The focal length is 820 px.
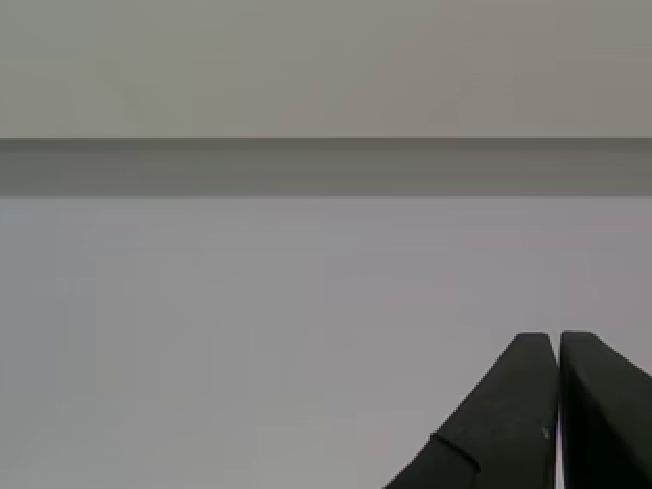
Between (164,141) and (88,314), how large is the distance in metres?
0.129

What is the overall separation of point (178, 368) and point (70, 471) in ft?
0.370

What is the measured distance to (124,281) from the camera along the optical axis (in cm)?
56.0

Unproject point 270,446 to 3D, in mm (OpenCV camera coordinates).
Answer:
(-36, 139, 583)

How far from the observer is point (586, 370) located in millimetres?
87

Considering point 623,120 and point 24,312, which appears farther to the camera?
point 24,312

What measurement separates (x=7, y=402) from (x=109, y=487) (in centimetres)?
9.0

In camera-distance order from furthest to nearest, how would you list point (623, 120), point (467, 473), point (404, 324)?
point (404, 324), point (623, 120), point (467, 473)

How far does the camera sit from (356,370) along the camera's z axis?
557 mm

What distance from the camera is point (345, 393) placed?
22.17 inches

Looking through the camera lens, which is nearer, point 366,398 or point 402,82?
point 402,82

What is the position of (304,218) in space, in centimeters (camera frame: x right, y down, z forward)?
(-1.2, -1.7, 53.1)

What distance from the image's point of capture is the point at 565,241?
0.511 metres

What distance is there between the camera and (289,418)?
0.575 m

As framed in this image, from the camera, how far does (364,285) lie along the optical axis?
538mm

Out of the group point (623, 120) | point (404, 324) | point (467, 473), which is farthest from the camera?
point (404, 324)

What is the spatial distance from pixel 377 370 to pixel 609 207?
0.188 metres

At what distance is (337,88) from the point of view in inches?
18.13

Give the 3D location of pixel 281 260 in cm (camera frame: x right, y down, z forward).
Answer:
(-2.7, 1.0, 54.1)

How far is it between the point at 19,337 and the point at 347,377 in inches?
8.51

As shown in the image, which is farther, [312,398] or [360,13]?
[312,398]

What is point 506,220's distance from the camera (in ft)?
1.680

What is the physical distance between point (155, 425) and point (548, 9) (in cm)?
37.7
